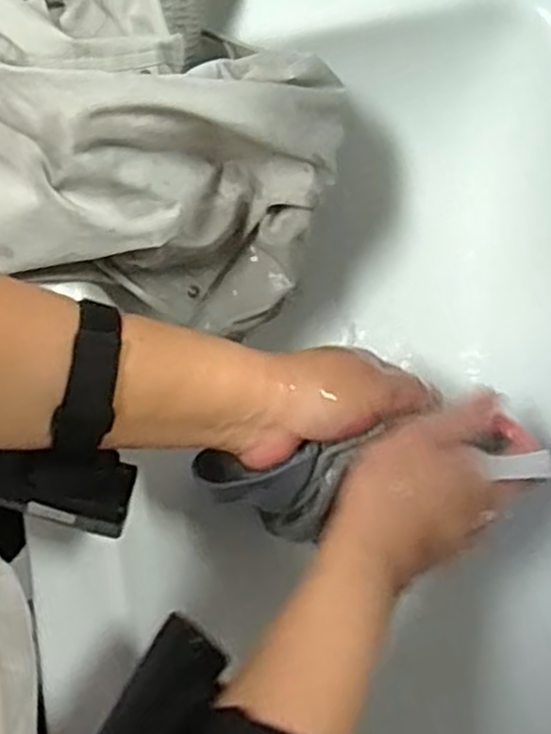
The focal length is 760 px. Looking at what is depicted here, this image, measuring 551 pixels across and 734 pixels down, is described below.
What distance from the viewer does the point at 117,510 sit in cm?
39.1

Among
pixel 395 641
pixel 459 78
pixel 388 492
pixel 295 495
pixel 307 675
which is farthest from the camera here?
pixel 395 641

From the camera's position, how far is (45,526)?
1.514 ft

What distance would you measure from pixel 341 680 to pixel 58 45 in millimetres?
323

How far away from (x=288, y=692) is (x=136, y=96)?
0.285 metres

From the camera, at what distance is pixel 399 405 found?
1.398ft

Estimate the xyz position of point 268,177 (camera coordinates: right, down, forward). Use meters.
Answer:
(-0.004, -0.121, 0.465)

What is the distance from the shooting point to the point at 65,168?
38.8 cm

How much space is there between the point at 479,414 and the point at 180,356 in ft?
0.571

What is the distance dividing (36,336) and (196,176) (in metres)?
0.154

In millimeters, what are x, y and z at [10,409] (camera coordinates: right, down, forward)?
(-118, 17, 343)

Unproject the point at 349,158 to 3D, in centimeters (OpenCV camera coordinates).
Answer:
(5.6, -15.9, 55.2)

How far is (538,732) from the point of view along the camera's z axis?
0.561m

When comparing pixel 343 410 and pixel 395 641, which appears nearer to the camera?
pixel 343 410

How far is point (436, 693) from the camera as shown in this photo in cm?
58.9

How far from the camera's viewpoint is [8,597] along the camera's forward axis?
1.408ft

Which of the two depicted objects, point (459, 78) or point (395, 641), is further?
point (395, 641)

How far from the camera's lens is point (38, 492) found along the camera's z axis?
1.268 feet

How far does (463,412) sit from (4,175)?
0.972 feet

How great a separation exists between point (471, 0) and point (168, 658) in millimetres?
434

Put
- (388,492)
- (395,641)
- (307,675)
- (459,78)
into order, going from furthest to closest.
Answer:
(395,641), (459,78), (388,492), (307,675)

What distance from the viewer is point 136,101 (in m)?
0.372

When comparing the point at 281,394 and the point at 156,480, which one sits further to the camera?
the point at 156,480
